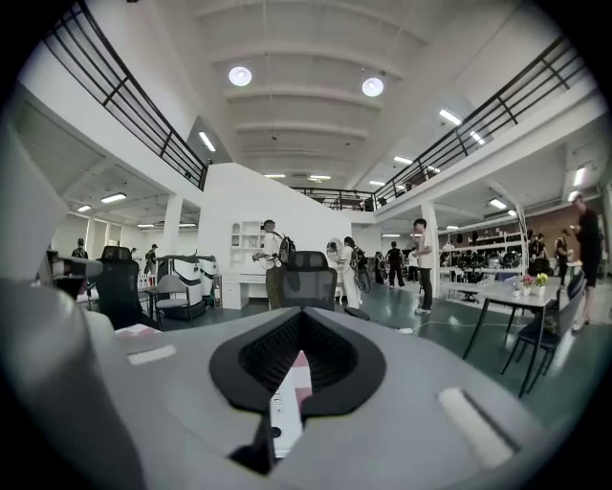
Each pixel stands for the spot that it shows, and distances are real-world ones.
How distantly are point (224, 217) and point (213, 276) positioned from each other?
4.726 feet

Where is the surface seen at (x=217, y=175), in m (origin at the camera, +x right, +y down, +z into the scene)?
(-2.445, -1.794, 3.491)

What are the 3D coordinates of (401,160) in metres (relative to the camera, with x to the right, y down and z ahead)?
(4.294, -3.560, 5.299)

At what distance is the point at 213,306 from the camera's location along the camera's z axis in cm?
262.9

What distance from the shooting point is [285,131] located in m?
5.27

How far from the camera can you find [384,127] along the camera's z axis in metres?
4.22

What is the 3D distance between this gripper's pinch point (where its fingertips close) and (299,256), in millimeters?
1135

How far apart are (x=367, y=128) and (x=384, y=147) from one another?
121.3 cm

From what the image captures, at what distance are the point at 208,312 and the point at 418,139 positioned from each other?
8120 millimetres

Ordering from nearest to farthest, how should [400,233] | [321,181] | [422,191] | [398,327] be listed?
1. [398,327]
2. [422,191]
3. [400,233]
4. [321,181]

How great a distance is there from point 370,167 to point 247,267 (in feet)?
20.72

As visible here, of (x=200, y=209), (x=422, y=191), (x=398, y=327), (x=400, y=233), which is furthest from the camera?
(x=400, y=233)

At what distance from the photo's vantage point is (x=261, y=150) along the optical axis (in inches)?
248.67

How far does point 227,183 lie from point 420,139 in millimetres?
6794

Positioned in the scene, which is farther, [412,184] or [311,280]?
[412,184]

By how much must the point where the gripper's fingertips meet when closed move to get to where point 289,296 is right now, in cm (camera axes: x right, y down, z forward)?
(-12.4, 41.0, 103.3)

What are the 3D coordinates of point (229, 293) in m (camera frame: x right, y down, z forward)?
(-1.547, 1.102, 2.686)

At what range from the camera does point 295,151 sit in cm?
649.7

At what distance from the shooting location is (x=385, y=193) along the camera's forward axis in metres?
5.11

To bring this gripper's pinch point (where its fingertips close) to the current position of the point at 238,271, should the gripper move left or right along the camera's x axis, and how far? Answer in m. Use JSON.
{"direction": "left", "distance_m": 1.575}

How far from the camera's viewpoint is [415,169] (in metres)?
3.33

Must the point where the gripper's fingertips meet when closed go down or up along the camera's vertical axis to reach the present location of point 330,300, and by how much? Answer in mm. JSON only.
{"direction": "down", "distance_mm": 465}

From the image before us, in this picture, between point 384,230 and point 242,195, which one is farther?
point 384,230

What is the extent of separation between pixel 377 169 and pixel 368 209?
95.50 inches

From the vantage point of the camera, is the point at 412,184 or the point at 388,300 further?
the point at 412,184

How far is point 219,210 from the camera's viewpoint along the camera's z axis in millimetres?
3352

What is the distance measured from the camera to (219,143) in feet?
13.80
